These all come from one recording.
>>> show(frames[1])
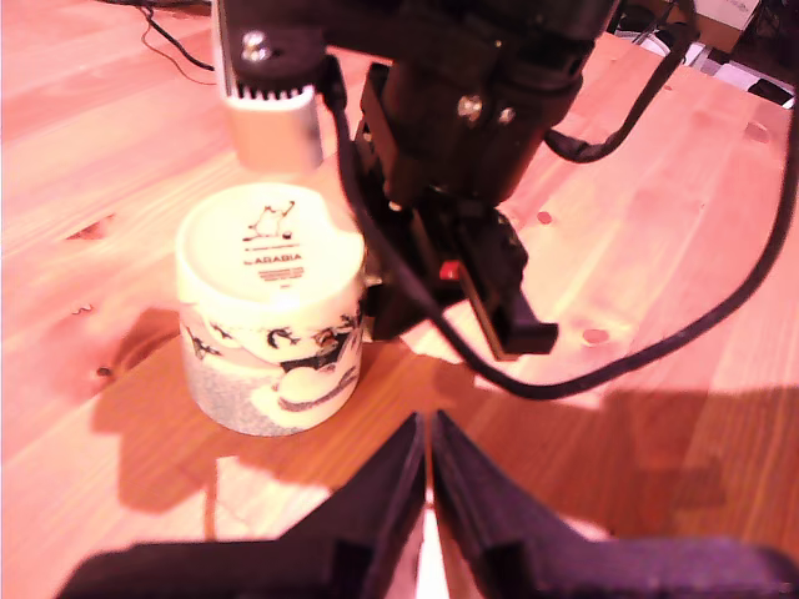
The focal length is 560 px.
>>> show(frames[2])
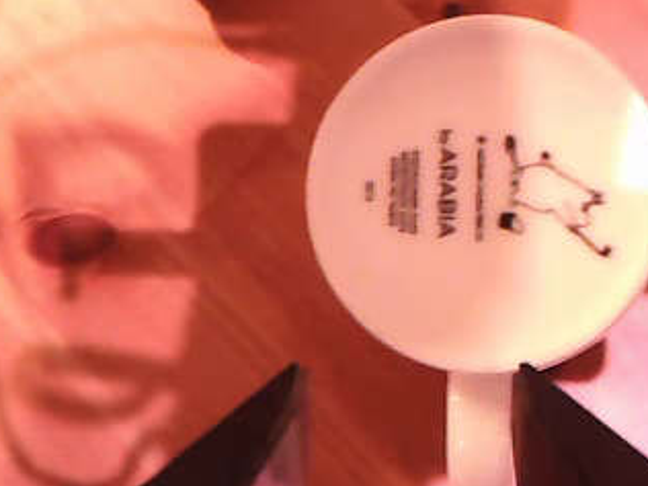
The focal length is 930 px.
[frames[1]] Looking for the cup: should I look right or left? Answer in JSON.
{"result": "left"}
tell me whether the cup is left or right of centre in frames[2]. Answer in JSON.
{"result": "right"}
